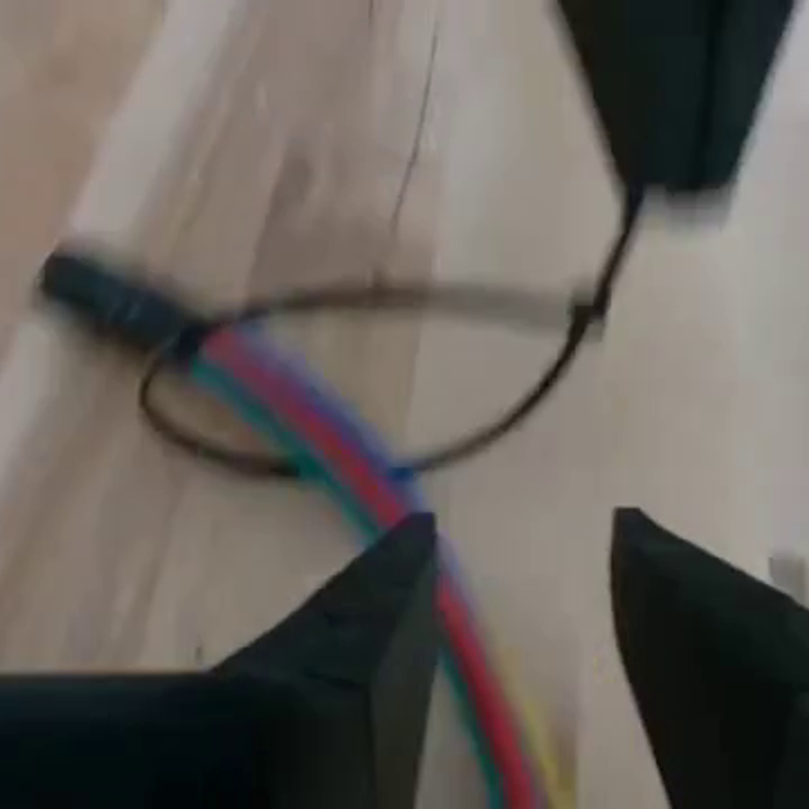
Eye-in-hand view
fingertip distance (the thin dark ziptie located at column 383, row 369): 7.5 cm
